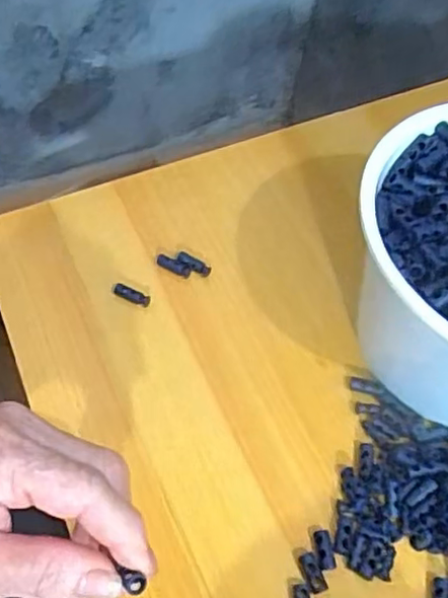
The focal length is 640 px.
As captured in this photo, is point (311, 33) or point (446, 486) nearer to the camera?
point (446, 486)

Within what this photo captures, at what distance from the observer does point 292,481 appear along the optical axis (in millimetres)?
351

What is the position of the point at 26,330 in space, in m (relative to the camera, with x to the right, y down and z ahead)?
(-0.124, 0.020, 0.392)

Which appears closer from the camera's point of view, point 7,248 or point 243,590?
point 243,590

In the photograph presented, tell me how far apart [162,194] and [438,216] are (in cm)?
20.3

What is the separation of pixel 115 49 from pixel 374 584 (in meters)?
0.849

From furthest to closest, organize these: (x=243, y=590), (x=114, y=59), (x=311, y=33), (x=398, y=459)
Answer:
1. (x=311, y=33)
2. (x=114, y=59)
3. (x=398, y=459)
4. (x=243, y=590)

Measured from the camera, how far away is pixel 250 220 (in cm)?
45.0

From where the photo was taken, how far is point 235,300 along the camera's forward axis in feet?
1.355

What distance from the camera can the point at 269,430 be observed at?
0.368 m

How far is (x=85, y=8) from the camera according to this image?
89.1 cm

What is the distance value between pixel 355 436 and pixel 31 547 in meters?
0.194

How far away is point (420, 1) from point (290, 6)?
0.268m

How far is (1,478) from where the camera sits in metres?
0.225

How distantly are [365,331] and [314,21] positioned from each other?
0.819m

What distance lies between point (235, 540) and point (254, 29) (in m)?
0.904

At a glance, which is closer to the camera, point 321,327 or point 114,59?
point 321,327

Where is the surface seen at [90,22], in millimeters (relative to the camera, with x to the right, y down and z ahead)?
(-196, -406, 906)

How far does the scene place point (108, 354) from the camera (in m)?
0.387

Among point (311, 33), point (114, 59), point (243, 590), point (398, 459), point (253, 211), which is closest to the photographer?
point (243, 590)

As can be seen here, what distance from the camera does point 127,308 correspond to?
40.2 centimetres

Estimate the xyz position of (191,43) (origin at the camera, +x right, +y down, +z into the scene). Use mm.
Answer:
(-53, -414, 1010)

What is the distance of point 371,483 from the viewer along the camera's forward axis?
1.138 feet
